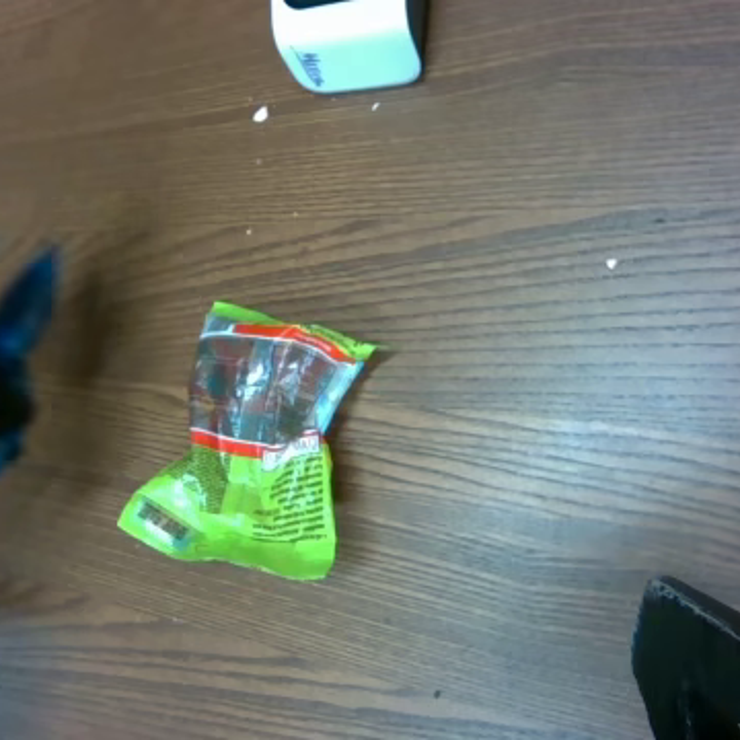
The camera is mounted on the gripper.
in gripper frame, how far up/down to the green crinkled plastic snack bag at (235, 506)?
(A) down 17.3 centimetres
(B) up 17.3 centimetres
(A)
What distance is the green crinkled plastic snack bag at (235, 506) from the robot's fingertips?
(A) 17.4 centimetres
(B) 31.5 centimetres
(B)
